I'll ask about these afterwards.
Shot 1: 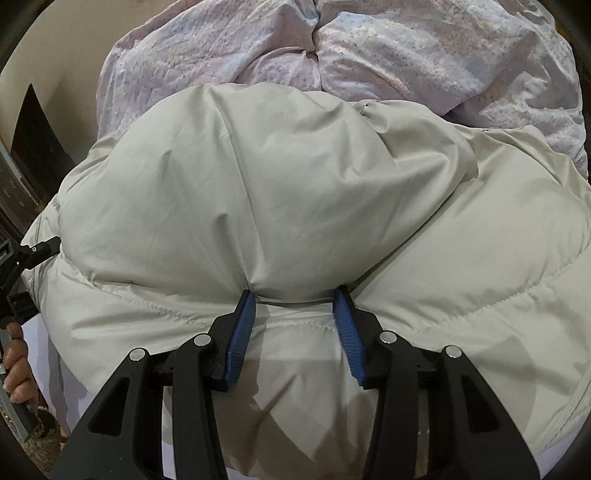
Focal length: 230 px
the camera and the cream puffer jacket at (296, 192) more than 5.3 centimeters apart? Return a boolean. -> true
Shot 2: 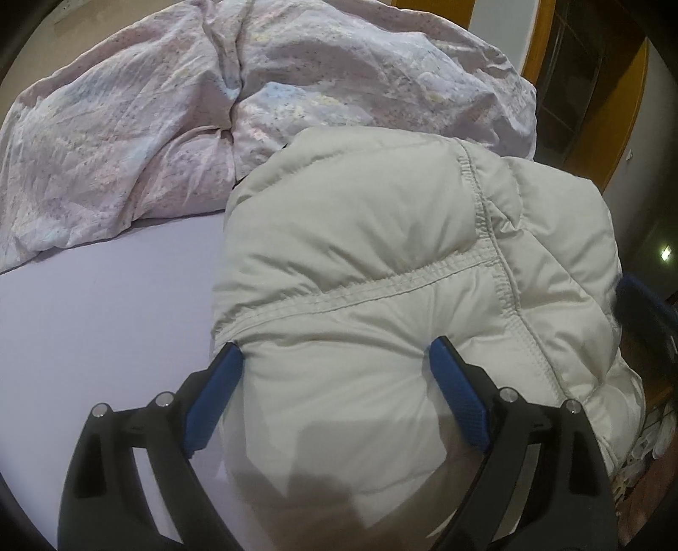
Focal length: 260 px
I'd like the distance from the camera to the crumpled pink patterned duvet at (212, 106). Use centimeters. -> approx. 25.5 centimeters
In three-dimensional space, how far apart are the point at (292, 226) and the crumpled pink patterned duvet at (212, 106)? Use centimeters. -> approx. 27.8 centimeters
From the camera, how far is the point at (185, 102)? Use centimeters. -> approx. 22.7 centimeters
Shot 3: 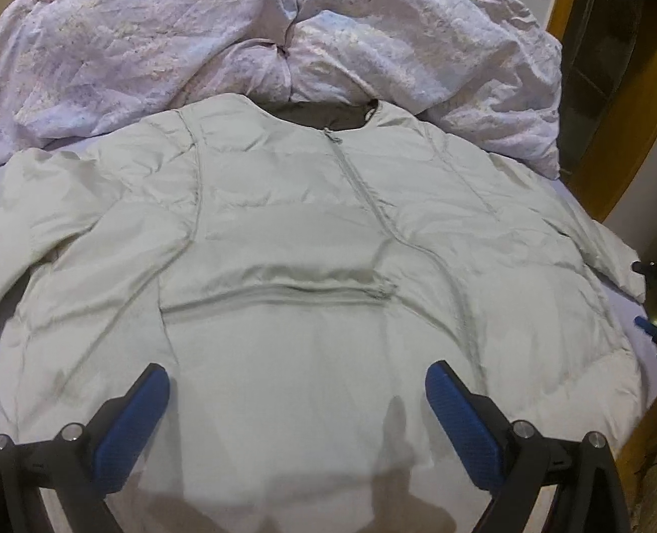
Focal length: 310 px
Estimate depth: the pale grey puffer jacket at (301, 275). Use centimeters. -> approx. 15.9 centimeters
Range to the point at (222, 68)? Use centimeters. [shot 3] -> approx. 34.3 centimeters
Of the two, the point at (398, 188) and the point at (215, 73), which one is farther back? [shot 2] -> the point at (215, 73)
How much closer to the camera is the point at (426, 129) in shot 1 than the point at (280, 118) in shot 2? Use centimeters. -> 15.2 centimeters
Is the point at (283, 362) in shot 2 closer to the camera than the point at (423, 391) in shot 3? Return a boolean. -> true
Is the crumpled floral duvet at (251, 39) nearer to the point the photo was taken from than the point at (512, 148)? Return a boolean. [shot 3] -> true
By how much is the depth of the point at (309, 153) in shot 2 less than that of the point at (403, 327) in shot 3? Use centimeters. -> 2.8 centimeters
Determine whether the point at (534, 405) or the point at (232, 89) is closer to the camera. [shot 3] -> the point at (534, 405)
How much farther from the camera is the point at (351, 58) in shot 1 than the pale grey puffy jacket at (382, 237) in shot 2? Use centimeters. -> 11.0 centimeters
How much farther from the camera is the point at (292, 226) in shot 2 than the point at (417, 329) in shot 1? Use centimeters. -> 2.2 centimeters
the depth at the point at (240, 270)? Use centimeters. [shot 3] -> approx. 15.2 centimeters
